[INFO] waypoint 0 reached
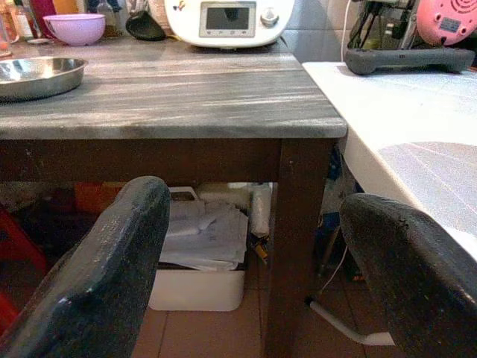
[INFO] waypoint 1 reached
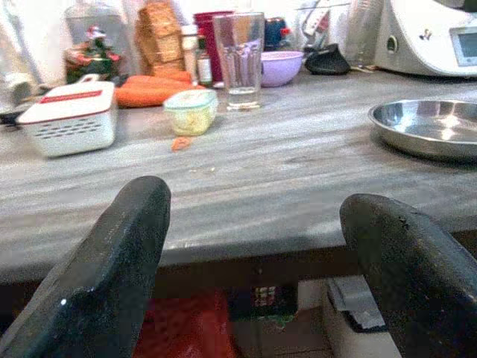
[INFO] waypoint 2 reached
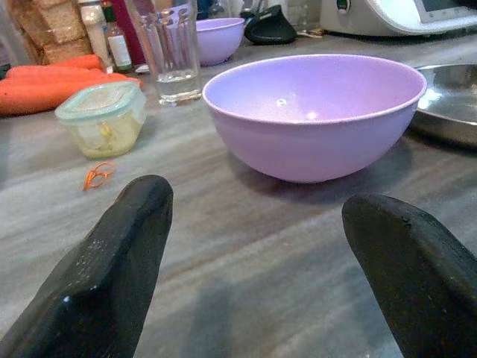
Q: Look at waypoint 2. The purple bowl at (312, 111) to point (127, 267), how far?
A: 22.8 cm
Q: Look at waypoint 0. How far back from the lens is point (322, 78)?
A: 51.9 cm
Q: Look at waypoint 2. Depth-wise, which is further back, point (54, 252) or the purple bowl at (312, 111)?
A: the purple bowl at (312, 111)
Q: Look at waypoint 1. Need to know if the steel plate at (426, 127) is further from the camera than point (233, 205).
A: yes
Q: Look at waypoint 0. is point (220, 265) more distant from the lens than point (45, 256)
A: no
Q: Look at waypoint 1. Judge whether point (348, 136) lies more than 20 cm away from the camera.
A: yes
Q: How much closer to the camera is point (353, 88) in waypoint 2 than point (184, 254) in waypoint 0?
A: 58.1 cm
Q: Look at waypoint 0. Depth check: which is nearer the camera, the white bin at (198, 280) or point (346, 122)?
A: point (346, 122)
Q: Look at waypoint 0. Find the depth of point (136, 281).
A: 7.0 cm
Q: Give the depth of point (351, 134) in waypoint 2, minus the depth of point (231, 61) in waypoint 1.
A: -33.1 cm
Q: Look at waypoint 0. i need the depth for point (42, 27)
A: 83.4 cm
